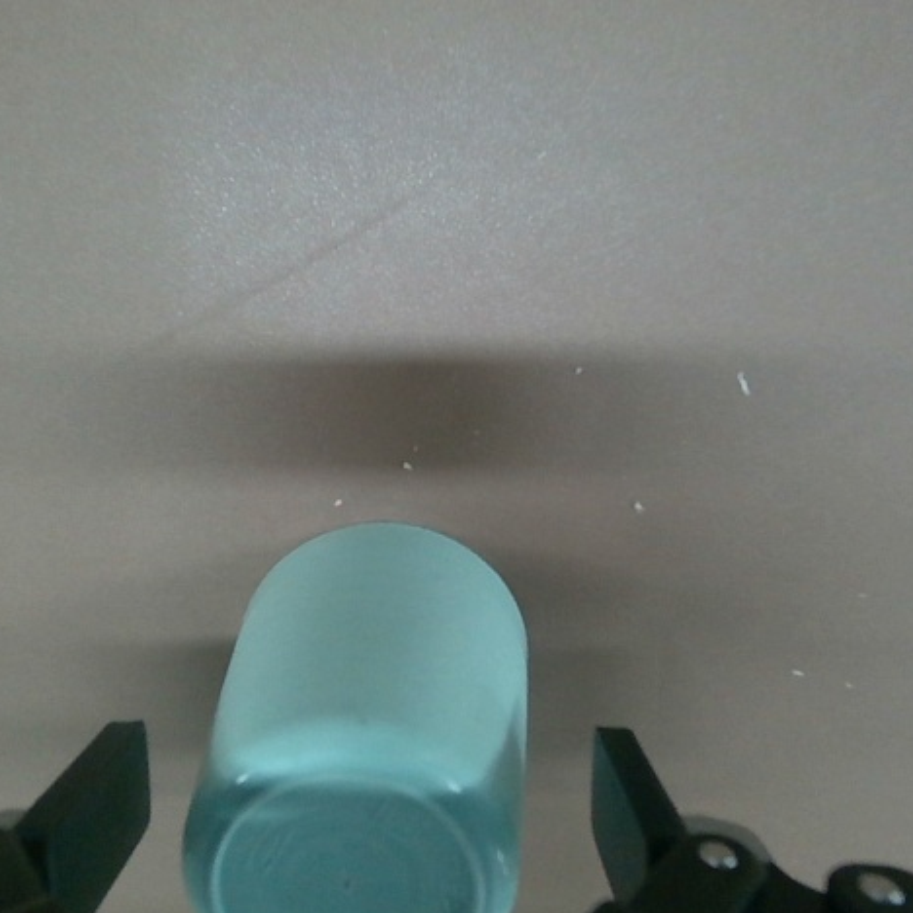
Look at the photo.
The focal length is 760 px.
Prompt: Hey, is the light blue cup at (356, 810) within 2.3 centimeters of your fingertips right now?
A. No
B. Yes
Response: A. No

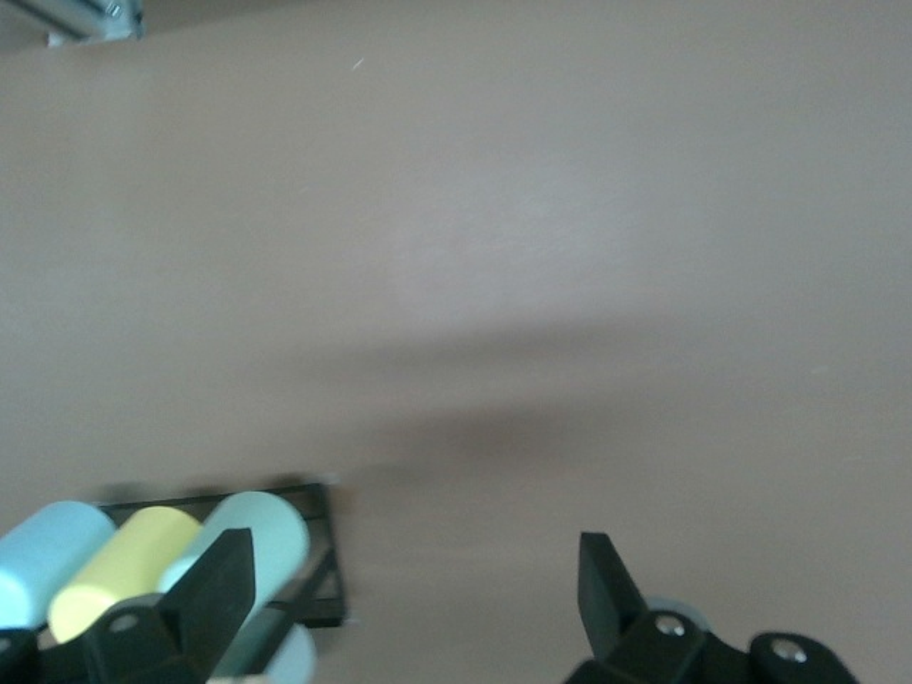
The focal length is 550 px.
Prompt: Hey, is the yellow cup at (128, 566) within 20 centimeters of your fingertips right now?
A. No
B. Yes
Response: A. No

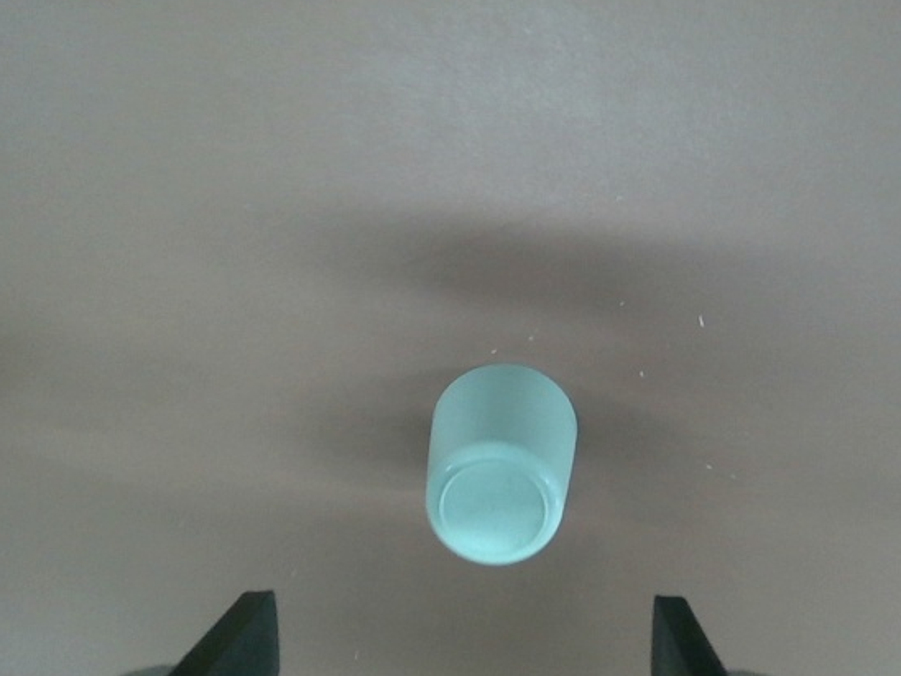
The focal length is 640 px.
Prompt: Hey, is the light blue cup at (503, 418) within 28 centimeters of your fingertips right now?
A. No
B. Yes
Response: B. Yes

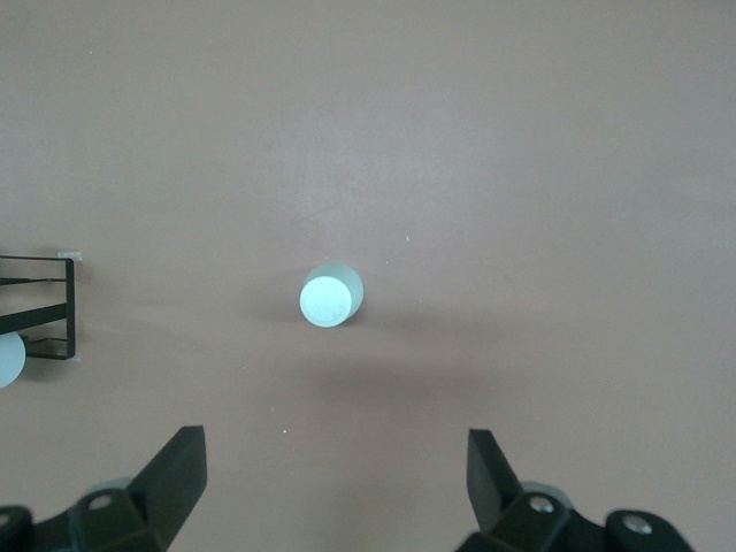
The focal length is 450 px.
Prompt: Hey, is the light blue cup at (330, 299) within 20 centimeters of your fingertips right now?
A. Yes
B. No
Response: B. No

